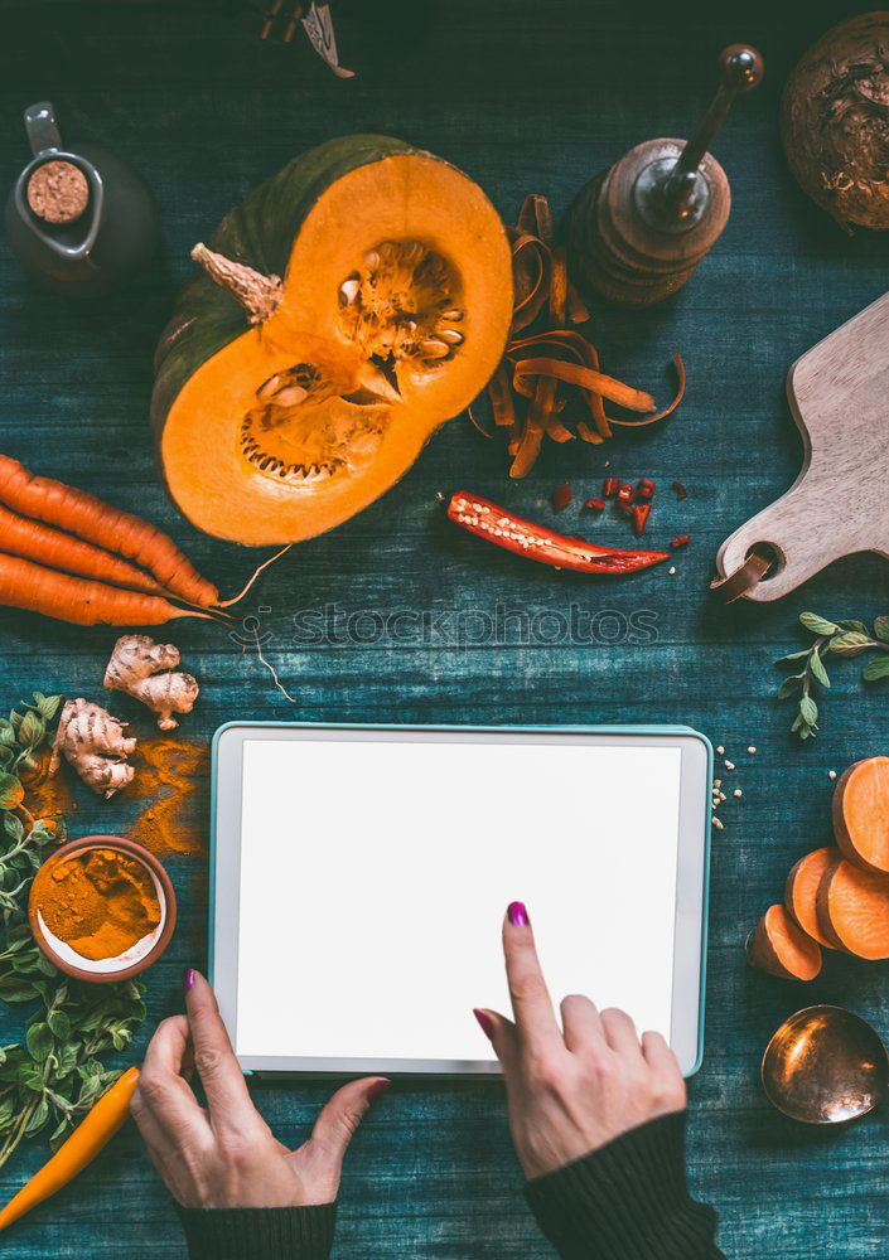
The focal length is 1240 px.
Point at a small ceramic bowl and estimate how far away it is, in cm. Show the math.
Pixel: (136, 950)
Edge pixels: (86, 979), (131, 841)
Apparent size = √((131 - 86)² + (979 - 841)²) = 145 px
Actual size ≈ 7.0 cm
Distance from the camera = focal length × actual size / apparent size = 1240 × 7.0 / 145 = 59.9 cm
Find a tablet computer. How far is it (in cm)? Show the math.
Pixel: (441, 878)
Edge pixels: (211, 912), (706, 859)
Apparent size = √((706 - 211)² + (912 - 859)²) = 498 px
Actual size ≈ 24.9 cm
Distance from the camera = focal length × actual size / apparent size = 1240 × 24.9 / 498 = 62.0 cm
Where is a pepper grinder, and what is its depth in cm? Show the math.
Pixel: (658, 203)
Edge pixels: (598, 294), (759, 54)
Apparent size = √((759 - 598)² + (294 - 54)²) = 289 px
Actual size ≈ 13.3 cm
Distance from the camera = focal length × actual size / apparent size = 1240 × 13.3 / 289 = 57.1 cm
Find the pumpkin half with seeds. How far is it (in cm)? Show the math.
Pixel: (327, 340)
Edge pixels: (198, 526), (452, 166)
Apparent size = √((452 - 198)² + (526 - 166)²) = 441 px
Actual size ≈ 19.4 cm
Distance from the camera = focal length × actual size / apparent size = 1240 × 19.4 / 441 = 54.5 cm
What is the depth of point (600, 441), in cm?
63.1
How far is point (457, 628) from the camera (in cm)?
63.4
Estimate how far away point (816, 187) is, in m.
0.62
